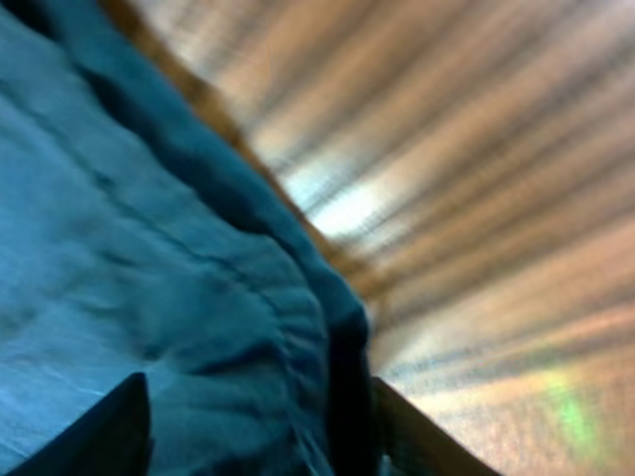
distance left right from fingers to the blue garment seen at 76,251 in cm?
left by 3.6 cm
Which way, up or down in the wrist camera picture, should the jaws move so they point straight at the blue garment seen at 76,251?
up
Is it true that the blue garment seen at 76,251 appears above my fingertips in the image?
yes
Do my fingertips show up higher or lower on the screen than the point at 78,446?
higher
